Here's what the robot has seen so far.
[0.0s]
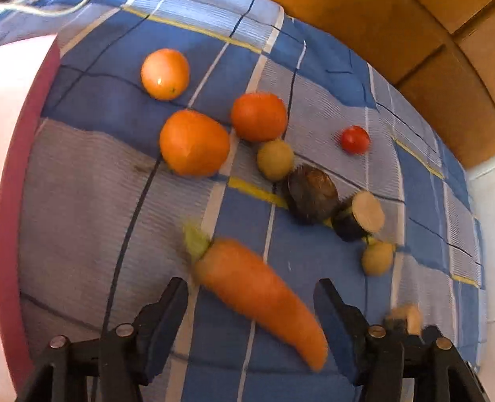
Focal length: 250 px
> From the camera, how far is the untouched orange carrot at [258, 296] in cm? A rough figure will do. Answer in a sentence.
The distance between the lens and the untouched orange carrot at [258, 296] is 11 cm.
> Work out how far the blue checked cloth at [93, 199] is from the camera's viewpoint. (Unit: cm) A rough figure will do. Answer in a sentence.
Relative to the camera, the blue checked cloth at [93, 199] sits at a depth of 11 cm.
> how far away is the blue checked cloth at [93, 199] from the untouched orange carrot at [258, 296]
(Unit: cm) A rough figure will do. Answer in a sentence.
The distance separating the untouched orange carrot at [258, 296] and the blue checked cloth at [93, 199] is roughly 10 cm.
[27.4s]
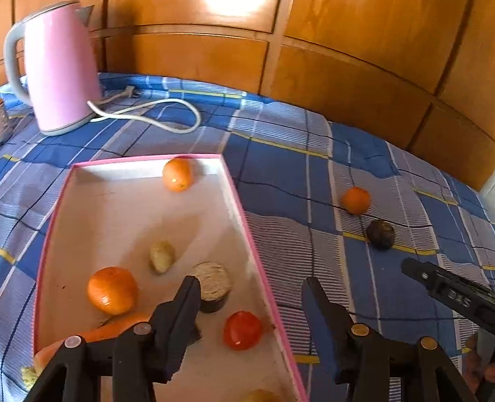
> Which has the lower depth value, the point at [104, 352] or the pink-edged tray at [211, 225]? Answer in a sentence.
The point at [104, 352] and the pink-edged tray at [211, 225] differ in depth, and the closer of them is the point at [104, 352].
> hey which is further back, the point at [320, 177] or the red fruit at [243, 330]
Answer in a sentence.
From the camera's viewpoint, the farther of the point at [320, 177] and the red fruit at [243, 330] is the point at [320, 177].
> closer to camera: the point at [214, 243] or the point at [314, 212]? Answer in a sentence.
Looking at the point at [214, 243] and the point at [314, 212], what sits nearer the lens is the point at [214, 243].
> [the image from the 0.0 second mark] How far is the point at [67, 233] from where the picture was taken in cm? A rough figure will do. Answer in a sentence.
The point at [67, 233] is at a depth of 10 cm.
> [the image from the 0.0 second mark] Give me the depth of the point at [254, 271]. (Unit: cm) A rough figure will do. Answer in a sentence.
The point at [254, 271] appears at a camera distance of 11 cm.
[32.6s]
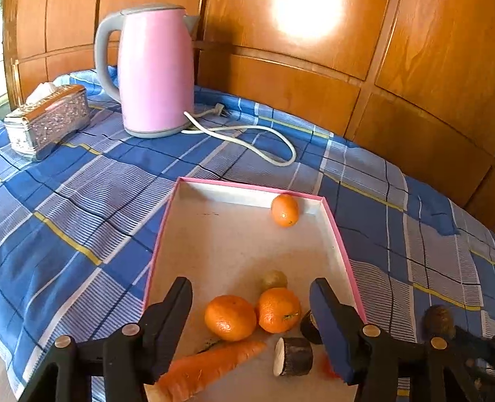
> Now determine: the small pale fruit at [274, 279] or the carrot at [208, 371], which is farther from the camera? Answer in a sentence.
Of the small pale fruit at [274, 279] and the carrot at [208, 371], the more distant from the viewpoint is the small pale fruit.
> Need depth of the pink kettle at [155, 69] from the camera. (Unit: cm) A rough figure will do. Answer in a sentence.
The camera sees the pink kettle at [155, 69] at a depth of 34 cm.
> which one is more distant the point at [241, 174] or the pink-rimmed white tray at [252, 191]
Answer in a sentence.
Comparing the pink-rimmed white tray at [252, 191] and the point at [241, 174], the more distant object is the point at [241, 174].
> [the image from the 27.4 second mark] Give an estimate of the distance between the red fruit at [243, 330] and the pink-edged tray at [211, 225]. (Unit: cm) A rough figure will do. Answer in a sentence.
A string stretched from the red fruit at [243, 330] to the pink-edged tray at [211, 225] would measure 12 cm.
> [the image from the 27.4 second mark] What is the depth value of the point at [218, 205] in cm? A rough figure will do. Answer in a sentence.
The distance from the camera to the point at [218, 205] is 27 cm.
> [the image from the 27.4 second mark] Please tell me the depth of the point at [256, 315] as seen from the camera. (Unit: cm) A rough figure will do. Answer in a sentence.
From where the picture was taken, the point at [256, 315] is about 19 cm away.
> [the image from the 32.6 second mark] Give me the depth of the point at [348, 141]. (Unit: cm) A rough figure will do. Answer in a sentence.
The photo places the point at [348, 141] at a depth of 50 cm.
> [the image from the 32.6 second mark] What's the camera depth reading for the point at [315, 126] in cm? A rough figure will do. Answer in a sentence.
The point at [315, 126] appears at a camera distance of 50 cm.
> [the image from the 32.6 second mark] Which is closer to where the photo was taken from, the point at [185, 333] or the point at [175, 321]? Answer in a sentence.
In the comparison between the point at [185, 333] and the point at [175, 321], the closer to the camera is the point at [175, 321].
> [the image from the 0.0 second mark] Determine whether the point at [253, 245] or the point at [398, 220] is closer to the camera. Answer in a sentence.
Between the point at [253, 245] and the point at [398, 220], the one more in the foreground is the point at [253, 245].
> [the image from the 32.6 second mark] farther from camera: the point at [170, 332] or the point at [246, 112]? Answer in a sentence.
Of the pair the point at [170, 332] and the point at [246, 112], the one farther out is the point at [246, 112].
